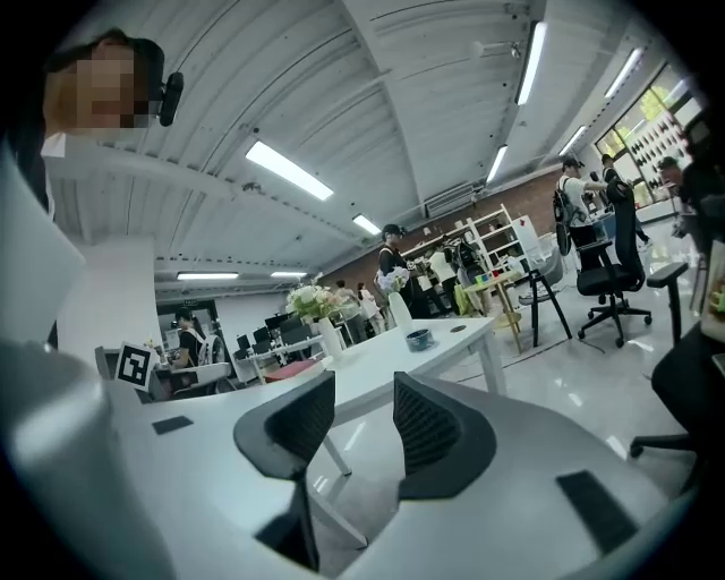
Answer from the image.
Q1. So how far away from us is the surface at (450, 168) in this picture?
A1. It's 2.82 metres away.

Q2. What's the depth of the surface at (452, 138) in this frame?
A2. 2.05 metres, roughly.

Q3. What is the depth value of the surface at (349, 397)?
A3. Approximately 0.37 metres.

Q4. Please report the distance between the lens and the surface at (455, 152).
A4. The camera is 2.38 metres from the surface at (455, 152).

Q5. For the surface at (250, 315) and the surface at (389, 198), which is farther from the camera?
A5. The surface at (250, 315) is the more distant one.

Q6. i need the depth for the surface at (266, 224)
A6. 2.65 metres from the camera.

